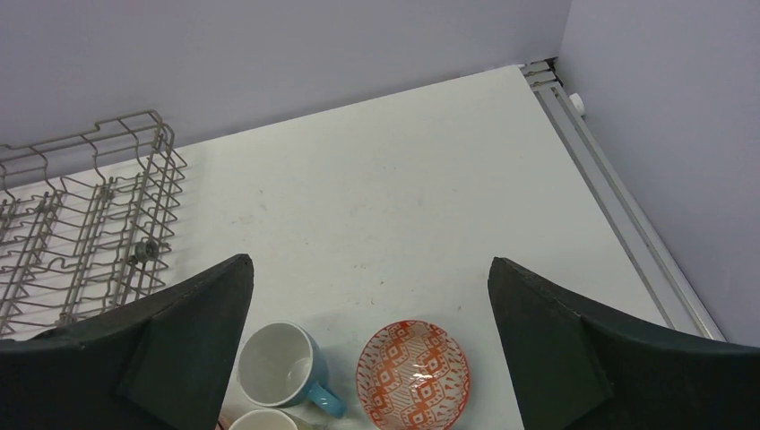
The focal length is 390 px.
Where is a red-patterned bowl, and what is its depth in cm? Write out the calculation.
Position in the image: (413, 376)
Endpoints: (357, 374), (470, 374)
Size in the image = 470 - 357 = 113 px
Real size ≈ 11.8 cm
Distance = focal length · real size / size in the image = 390 · 11.8 / 113 = 40.7 cm
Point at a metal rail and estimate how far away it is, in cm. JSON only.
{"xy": [617, 215], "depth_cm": 52.2}
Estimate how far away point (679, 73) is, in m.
0.435
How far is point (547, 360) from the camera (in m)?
0.099
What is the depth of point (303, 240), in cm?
58.0
